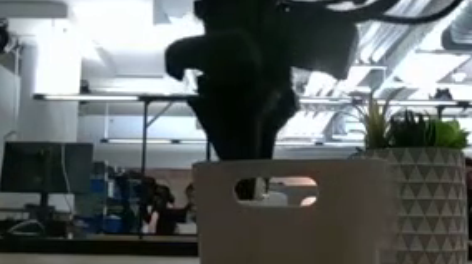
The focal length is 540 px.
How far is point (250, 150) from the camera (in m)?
0.369
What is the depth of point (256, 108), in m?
0.358
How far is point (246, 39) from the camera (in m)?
0.309
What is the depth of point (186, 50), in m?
0.318
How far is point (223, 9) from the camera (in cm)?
38.3
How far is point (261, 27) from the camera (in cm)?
37.4
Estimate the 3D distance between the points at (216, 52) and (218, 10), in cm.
8.6
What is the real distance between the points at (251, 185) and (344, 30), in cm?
12.1
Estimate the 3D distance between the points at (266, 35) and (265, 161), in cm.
9.7
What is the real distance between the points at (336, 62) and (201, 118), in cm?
9.8
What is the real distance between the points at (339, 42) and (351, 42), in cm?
1.0
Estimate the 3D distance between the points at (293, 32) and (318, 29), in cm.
1.7
